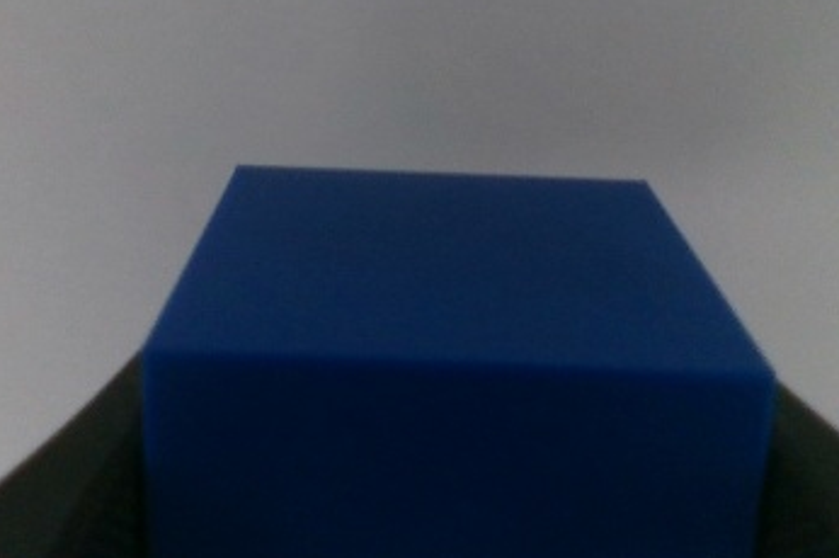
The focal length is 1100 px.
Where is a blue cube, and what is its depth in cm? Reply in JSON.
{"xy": [459, 379], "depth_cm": 9.8}
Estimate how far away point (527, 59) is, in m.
0.193
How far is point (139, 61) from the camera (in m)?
0.200
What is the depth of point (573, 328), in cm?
10.6
